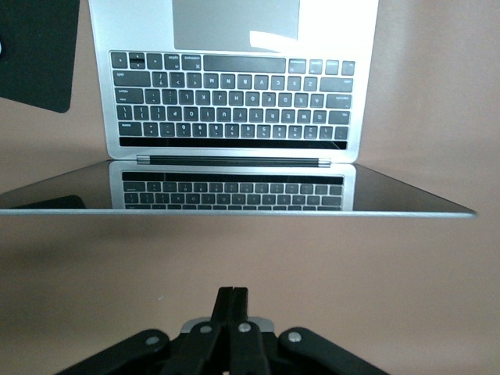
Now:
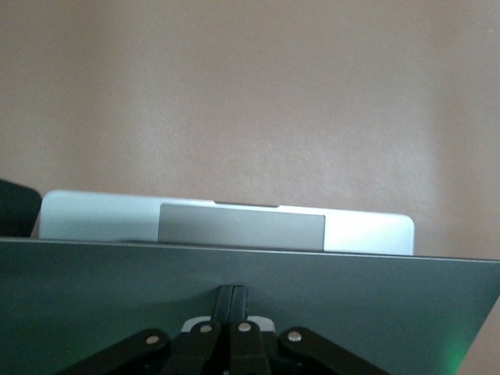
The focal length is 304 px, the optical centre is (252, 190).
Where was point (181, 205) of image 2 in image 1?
out of view
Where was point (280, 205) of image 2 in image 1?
out of view
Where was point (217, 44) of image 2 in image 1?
out of view
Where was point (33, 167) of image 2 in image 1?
out of view
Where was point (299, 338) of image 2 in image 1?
on the gripper
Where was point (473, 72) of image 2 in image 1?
out of view
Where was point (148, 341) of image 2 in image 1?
on the gripper
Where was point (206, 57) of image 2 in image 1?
out of view
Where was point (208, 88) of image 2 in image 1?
out of view
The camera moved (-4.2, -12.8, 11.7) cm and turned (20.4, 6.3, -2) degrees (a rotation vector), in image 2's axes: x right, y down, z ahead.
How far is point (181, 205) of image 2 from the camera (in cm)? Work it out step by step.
Match in image 1: out of view, so can't triangulate
Depth by eye: about 24.0 cm
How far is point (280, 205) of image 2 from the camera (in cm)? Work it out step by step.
Match in image 1: out of view, so can't triangulate
Depth by eye: about 25.5 cm
